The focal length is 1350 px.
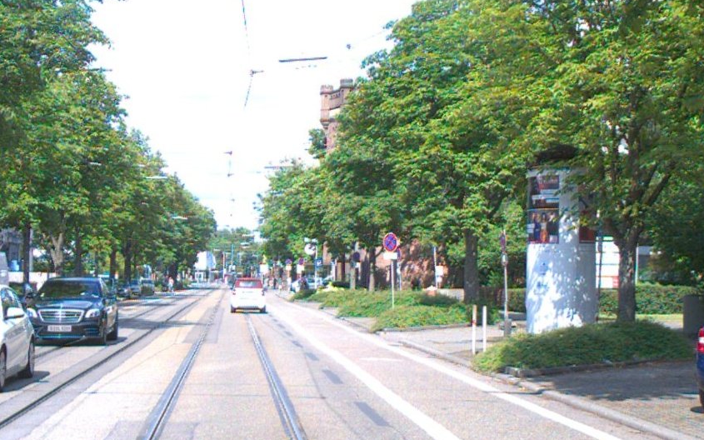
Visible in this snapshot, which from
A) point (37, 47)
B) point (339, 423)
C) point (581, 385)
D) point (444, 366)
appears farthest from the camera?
point (37, 47)

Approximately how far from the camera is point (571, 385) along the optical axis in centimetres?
2088

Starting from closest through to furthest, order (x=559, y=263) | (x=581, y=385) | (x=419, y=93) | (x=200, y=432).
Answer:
(x=200, y=432)
(x=581, y=385)
(x=559, y=263)
(x=419, y=93)

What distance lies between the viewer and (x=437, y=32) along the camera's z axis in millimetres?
43903

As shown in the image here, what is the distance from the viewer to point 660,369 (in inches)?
955

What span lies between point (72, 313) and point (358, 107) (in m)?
18.2

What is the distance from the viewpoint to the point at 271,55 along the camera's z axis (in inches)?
1841

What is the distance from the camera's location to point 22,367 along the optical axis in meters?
19.4

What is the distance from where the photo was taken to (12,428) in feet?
43.7

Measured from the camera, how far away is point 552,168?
30.5 meters

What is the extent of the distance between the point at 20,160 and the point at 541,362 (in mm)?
28404

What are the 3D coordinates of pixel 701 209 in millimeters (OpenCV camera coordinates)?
(8413, -222, 33363)

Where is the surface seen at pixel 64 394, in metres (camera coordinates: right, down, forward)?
(-3.77, 2.18, 17.38)

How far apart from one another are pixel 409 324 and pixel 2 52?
15548 mm

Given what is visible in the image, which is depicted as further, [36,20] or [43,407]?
[36,20]

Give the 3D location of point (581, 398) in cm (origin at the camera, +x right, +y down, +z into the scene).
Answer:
(308, 230, 1842)

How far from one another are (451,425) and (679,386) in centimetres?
683

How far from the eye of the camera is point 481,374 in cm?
2353

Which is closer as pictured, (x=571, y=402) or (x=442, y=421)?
(x=442, y=421)

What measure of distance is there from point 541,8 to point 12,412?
17.1m

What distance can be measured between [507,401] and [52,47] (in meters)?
20.2

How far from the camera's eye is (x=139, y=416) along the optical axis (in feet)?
48.3

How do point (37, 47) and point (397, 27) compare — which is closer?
point (37, 47)
